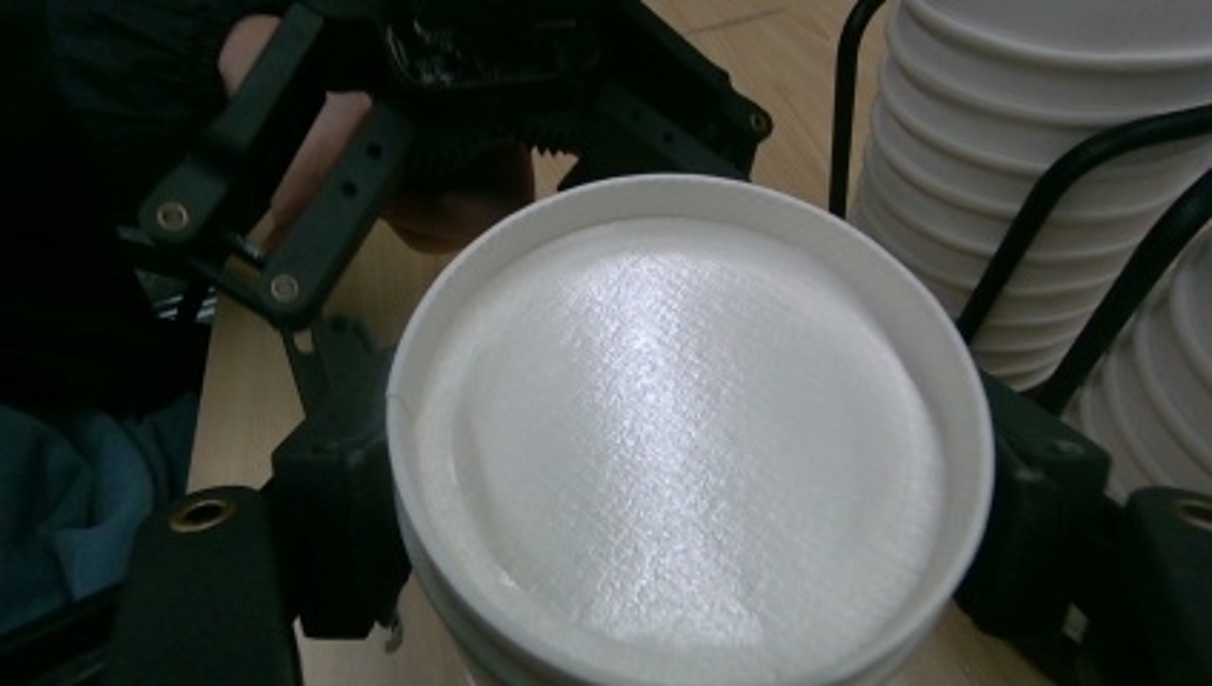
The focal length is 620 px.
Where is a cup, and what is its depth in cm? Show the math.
Location: (687, 461)
Edges: (387, 430), (990, 430)
Size in the image = 990 − 387 = 603 px
Real size ≈ 7.3 cm
Depth = focal length × real size / size in the image = 620 × 7.3 / 603 = 7.5 cm
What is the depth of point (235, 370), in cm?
30.1
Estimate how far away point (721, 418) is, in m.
0.083
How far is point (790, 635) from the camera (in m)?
0.068
